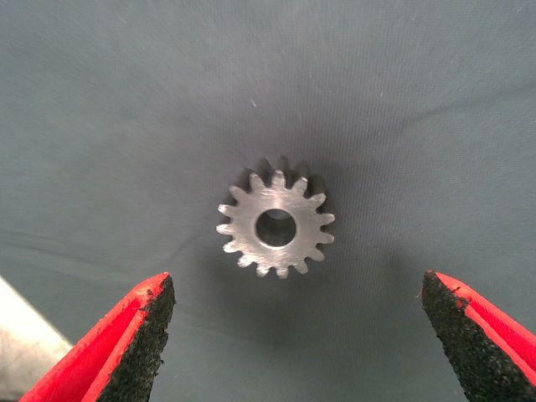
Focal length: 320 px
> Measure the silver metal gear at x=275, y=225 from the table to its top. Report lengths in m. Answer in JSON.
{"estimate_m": 0.025}
